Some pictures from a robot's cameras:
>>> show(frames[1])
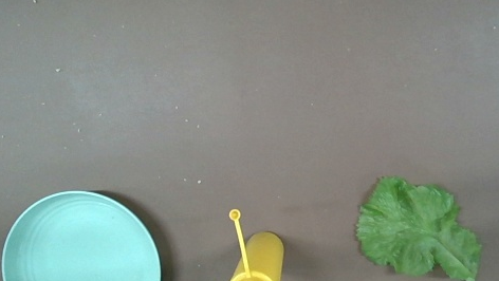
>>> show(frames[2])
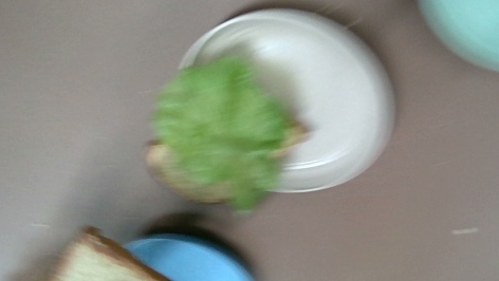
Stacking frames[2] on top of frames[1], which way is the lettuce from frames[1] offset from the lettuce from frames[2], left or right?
right
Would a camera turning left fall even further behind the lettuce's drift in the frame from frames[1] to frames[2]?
no
